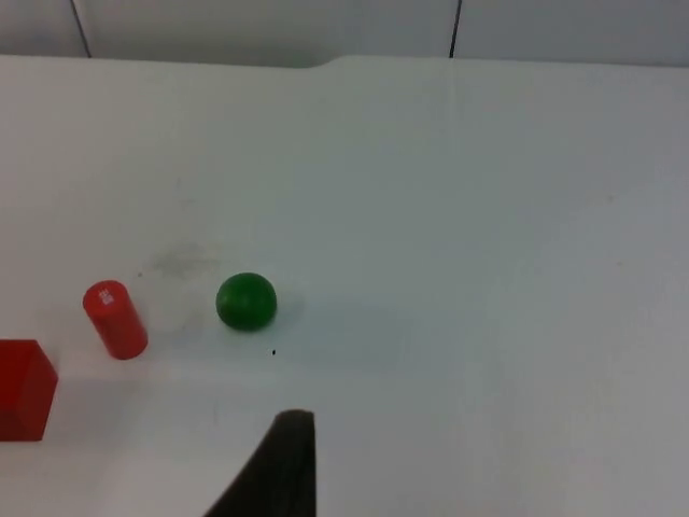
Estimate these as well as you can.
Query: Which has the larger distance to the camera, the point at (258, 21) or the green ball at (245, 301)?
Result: the point at (258, 21)
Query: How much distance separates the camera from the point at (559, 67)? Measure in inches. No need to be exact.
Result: 28 inches
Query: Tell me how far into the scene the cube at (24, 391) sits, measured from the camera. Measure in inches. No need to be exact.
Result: 16 inches
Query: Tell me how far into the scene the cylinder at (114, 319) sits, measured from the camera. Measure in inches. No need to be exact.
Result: 17 inches
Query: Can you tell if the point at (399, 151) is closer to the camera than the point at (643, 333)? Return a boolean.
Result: false
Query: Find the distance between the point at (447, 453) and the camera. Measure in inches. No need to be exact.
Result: 17 inches
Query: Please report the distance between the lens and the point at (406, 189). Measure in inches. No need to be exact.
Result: 23 inches
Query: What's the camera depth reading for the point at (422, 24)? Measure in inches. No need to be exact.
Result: 28 inches
